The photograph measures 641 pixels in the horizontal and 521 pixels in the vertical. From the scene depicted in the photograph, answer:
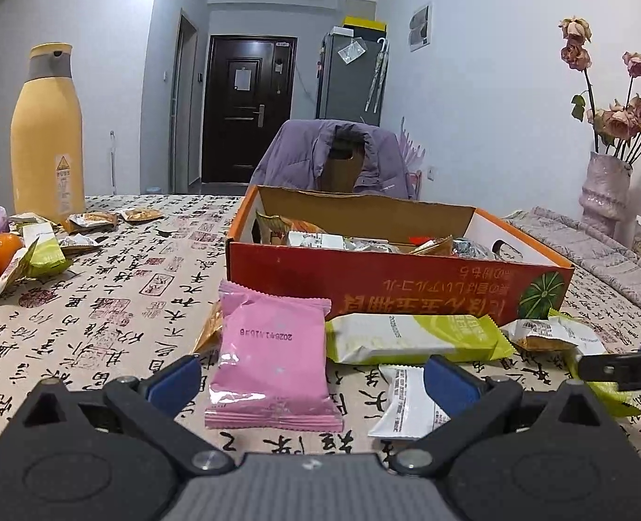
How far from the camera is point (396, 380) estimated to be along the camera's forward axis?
0.20 meters

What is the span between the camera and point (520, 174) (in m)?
1.16

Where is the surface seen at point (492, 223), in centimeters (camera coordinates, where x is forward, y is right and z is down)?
(44.0, 23.6, -5.3)

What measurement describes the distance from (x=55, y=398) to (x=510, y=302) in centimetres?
32.8

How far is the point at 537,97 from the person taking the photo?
1008 millimetres

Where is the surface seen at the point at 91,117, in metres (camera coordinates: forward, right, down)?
(2.172, -1.808, -1.160)

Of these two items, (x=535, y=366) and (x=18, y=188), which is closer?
(x=535, y=366)

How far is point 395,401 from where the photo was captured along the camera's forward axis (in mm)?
184

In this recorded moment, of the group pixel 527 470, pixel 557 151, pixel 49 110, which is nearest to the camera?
pixel 527 470

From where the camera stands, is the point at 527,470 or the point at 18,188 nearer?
the point at 527,470

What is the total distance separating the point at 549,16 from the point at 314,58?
3939 millimetres

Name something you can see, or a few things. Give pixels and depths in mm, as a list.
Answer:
- box (410, 284): 266 mm
- pink packet (272, 363): 186 mm

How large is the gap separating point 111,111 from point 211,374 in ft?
9.24

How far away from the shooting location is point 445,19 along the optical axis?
1.63 meters

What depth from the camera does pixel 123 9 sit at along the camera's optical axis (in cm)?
188.2

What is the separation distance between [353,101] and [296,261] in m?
3.03

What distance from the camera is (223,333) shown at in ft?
0.64

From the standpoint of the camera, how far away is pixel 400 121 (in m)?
2.49
